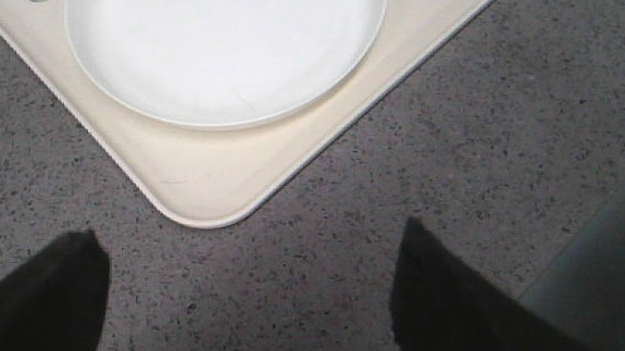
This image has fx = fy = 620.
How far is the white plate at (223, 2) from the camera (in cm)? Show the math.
Physical size ≈ 18.2 cm
Opposite edges: (67, 2), (385, 2)
Size in the image = 385 - 67 = 318 px
Depth = focal length · physical size / size in the image = 620 · 18.2 / 318 = 35.5 cm
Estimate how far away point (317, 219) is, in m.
0.301
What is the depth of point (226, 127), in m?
0.319
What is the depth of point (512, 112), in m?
0.318
